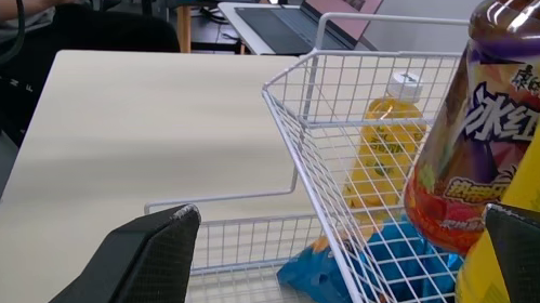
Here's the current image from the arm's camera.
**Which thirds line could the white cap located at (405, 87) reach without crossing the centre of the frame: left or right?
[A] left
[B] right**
[B] right

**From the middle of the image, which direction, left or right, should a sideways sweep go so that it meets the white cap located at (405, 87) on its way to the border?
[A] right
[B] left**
[A] right

